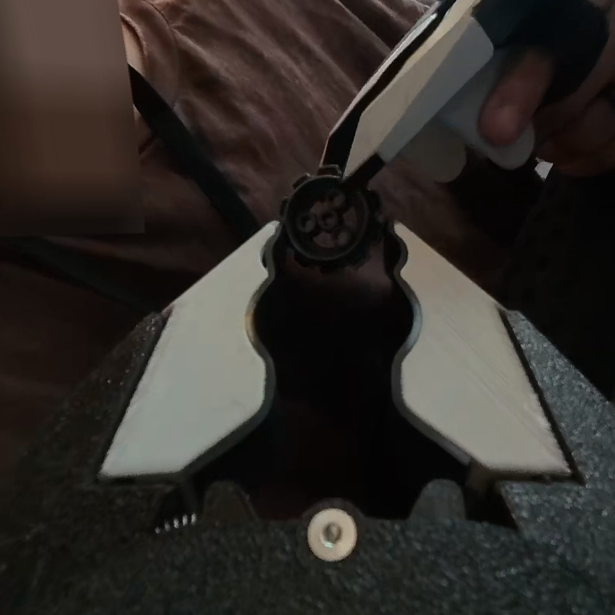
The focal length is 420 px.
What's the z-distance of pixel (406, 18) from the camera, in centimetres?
approximately 31.3 centimetres

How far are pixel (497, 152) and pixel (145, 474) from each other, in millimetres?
approximately 148 millimetres

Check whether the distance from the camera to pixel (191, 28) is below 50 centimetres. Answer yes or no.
yes

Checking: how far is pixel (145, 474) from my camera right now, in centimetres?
approximately 6.7 centimetres

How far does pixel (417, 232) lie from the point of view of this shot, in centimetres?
approximately 29.5 centimetres

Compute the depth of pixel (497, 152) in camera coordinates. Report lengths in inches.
approximately 5.7 inches

